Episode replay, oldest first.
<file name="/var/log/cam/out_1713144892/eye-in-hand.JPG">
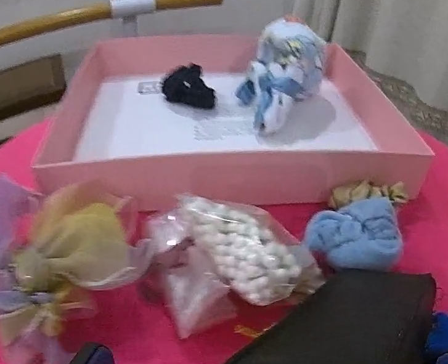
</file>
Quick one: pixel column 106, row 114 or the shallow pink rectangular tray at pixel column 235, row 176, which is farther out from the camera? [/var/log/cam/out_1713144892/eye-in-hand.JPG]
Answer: pixel column 106, row 114
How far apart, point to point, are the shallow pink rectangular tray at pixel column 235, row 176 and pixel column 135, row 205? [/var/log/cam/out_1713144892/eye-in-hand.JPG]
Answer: 7.4 cm
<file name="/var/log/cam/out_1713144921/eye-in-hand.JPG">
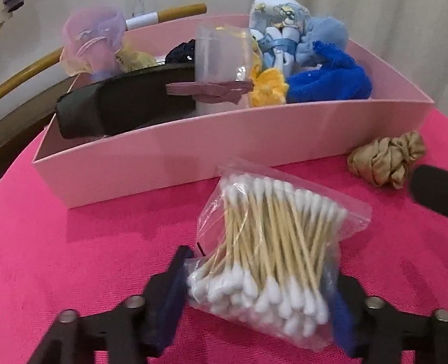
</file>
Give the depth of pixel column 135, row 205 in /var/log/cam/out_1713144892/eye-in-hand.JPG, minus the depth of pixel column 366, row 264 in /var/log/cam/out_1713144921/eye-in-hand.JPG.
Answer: 16.9 cm
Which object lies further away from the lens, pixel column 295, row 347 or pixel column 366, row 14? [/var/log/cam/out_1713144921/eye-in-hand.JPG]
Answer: pixel column 366, row 14
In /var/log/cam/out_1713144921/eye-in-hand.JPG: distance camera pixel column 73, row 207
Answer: 13.9 cm
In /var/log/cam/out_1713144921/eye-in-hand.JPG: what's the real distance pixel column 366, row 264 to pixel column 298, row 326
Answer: 5.4 cm
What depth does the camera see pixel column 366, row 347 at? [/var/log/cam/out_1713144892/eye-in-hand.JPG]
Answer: 12.9 cm
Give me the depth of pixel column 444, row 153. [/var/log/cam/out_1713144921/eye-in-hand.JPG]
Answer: 15.2 cm
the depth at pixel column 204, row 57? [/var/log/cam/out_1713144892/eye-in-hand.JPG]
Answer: 45.0 cm
